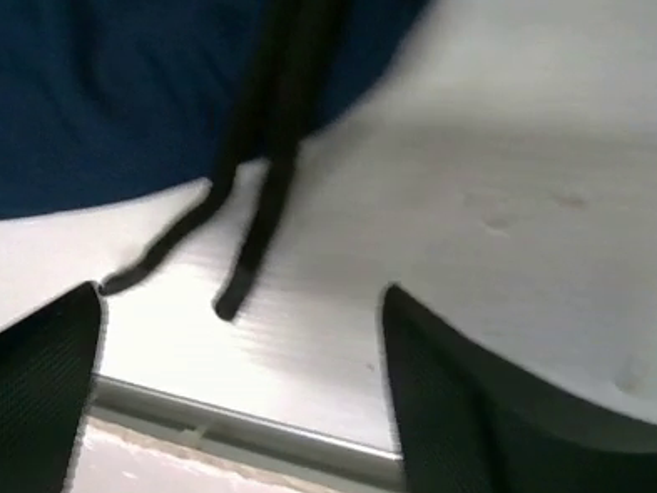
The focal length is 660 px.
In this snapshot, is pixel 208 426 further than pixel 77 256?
Yes

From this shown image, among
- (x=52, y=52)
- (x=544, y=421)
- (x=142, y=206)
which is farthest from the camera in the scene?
(x=142, y=206)

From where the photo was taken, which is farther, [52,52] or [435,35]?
[52,52]

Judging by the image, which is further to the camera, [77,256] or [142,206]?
[77,256]

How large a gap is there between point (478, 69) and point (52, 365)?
0.307 feet

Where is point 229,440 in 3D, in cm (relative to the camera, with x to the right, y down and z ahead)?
(-3.9, 7.6, 25.6)

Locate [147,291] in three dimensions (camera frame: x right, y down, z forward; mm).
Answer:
(-58, 15, 208)

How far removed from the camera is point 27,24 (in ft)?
0.479

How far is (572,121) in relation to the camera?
12.5 cm

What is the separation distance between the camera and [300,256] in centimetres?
17.3

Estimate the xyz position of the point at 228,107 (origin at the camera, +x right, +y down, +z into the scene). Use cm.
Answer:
(-2.2, -3.1, 14.2)

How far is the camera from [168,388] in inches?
9.60

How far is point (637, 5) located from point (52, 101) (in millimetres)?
131

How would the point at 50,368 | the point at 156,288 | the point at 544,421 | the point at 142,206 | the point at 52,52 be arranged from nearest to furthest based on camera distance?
the point at 544,421
the point at 50,368
the point at 52,52
the point at 142,206
the point at 156,288

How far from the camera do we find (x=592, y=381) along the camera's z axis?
0.166 meters

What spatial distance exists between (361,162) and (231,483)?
0.563 feet

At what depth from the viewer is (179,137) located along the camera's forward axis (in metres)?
0.153

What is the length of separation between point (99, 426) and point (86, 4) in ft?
0.658

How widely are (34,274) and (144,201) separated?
7.5cm

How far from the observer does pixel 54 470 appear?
11.1 centimetres

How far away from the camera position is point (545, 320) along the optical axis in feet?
0.520

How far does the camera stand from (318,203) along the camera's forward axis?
15.9 centimetres

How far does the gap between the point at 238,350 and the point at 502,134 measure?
0.116 metres
